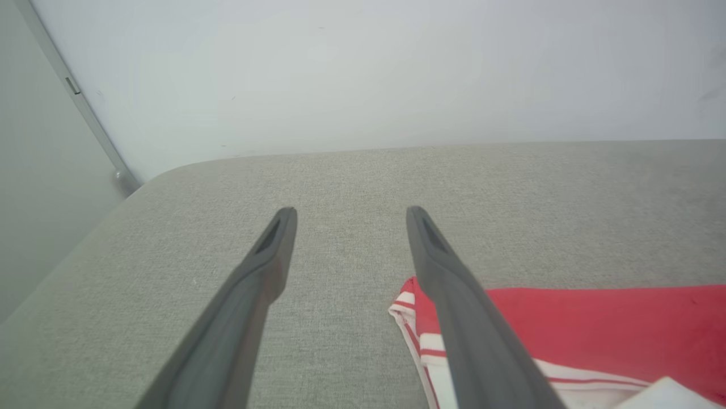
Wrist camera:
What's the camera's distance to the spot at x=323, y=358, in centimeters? The camera is 19.4 cm from the spot at x=323, y=358.
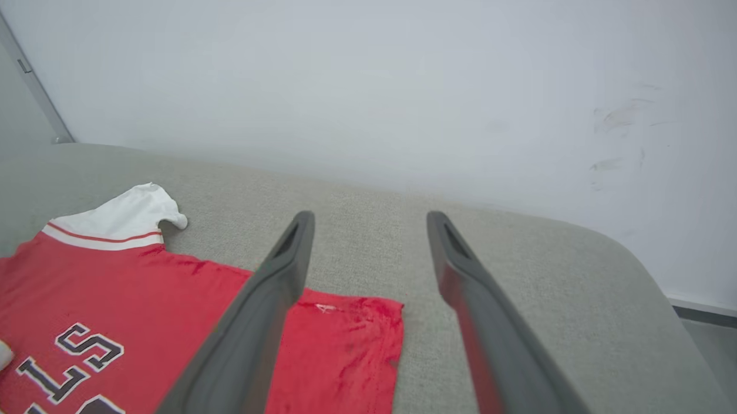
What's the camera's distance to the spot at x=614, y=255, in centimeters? The camera is 37.7 cm from the spot at x=614, y=255.
